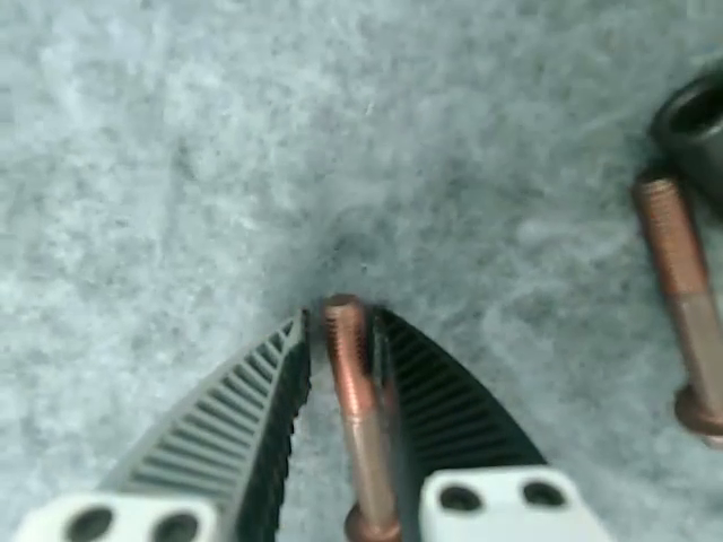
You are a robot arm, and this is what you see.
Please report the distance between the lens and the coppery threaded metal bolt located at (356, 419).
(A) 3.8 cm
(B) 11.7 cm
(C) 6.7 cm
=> B
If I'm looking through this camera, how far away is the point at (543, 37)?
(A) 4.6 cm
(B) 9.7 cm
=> B
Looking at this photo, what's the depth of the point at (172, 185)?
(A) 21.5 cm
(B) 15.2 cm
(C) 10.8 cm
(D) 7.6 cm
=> C
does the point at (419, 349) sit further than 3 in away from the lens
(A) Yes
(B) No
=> A
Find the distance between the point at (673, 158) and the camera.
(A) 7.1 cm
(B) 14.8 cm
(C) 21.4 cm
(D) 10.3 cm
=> D
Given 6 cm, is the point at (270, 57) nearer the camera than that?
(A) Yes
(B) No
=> B
